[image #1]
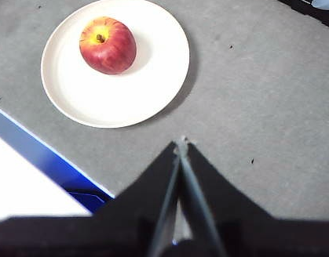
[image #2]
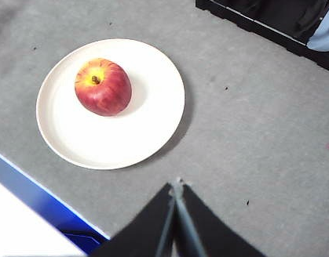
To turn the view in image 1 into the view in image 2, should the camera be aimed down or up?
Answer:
up
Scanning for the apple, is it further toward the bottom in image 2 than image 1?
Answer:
yes
